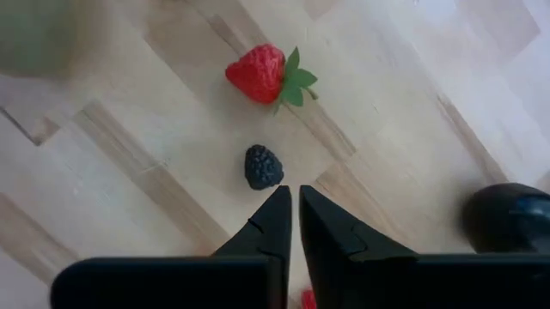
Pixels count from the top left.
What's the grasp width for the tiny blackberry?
Roughly 2.1 centimetres.
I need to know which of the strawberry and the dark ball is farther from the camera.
The dark ball is farther.
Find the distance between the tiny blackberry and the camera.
Maybe 16.3 centimetres.
